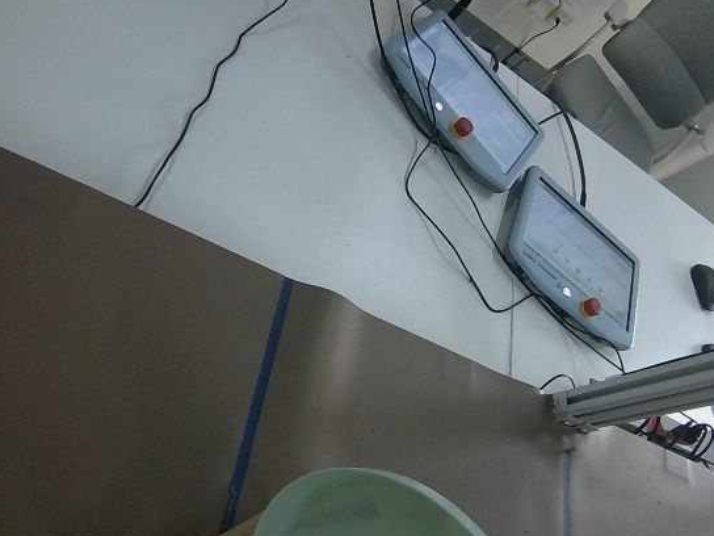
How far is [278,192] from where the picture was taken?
73.8cm

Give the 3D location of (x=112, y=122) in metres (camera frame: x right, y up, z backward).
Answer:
(-0.254, 0.151, -0.640)

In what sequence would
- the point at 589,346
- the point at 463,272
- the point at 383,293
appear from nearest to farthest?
1. the point at 383,293
2. the point at 463,272
3. the point at 589,346

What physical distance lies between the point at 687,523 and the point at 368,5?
887mm

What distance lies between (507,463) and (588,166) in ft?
2.445

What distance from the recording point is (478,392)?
0.665 meters

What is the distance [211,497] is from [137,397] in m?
0.095

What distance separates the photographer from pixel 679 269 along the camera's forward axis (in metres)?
1.265

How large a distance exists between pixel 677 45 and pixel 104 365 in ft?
7.298

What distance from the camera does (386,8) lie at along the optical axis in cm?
98.4

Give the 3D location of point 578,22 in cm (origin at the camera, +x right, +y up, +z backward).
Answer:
(88.5, 98.0, -241.6)

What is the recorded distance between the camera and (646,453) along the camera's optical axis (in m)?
0.803

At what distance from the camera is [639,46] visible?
6.789 feet

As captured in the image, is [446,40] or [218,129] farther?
[446,40]

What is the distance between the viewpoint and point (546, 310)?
0.957 meters

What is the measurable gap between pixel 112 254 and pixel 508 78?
86.5cm

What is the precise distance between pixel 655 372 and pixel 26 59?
710 millimetres

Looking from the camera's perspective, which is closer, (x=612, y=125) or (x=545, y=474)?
(x=545, y=474)

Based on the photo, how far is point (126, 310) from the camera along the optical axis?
48.3 centimetres

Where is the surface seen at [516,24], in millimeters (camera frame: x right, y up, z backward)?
(639, 976, -2428)

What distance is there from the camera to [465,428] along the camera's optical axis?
0.636 metres

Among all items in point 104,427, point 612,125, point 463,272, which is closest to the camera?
point 104,427

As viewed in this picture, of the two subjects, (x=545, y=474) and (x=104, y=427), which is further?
(x=545, y=474)
